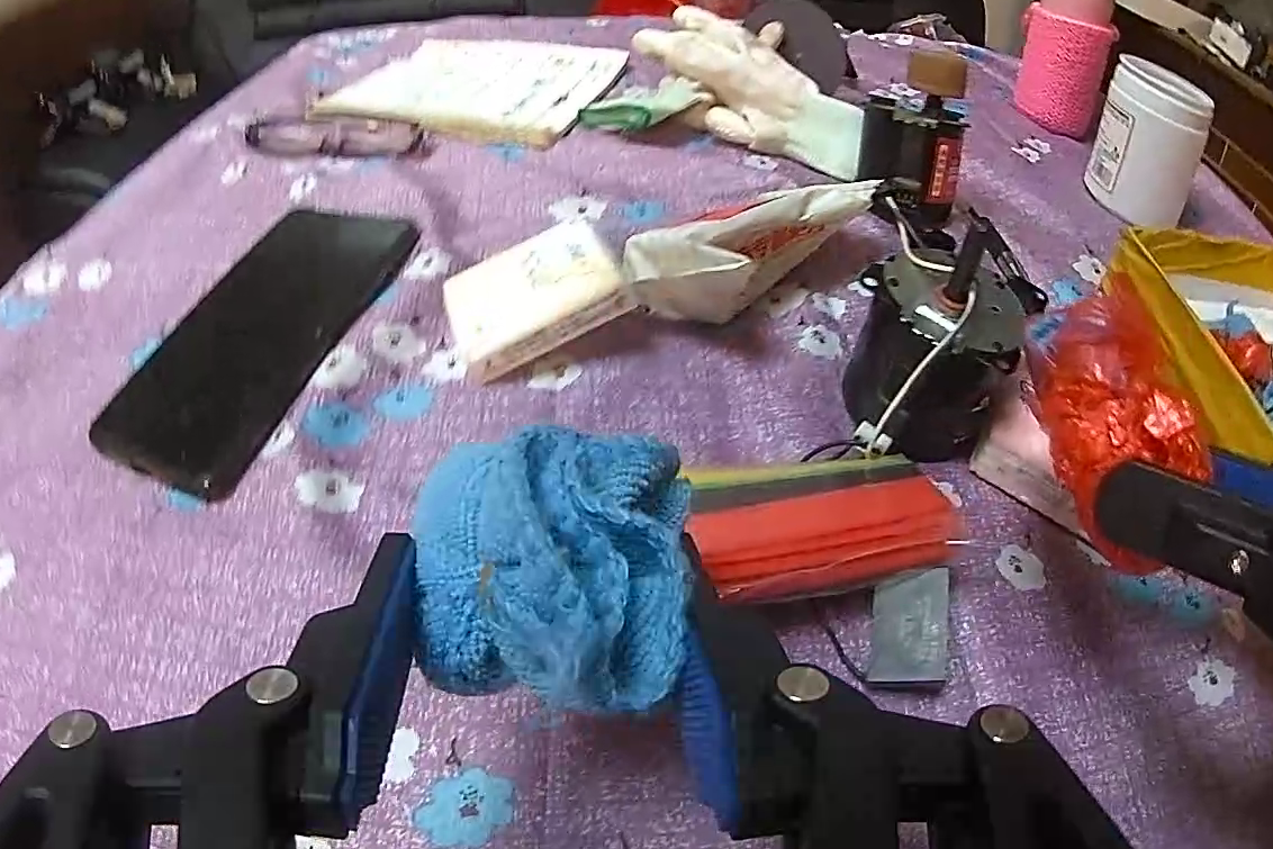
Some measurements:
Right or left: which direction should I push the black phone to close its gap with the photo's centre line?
Right

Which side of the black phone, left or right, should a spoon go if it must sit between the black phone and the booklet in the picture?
Right

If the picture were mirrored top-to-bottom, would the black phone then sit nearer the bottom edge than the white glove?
No

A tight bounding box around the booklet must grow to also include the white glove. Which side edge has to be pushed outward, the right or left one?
Right

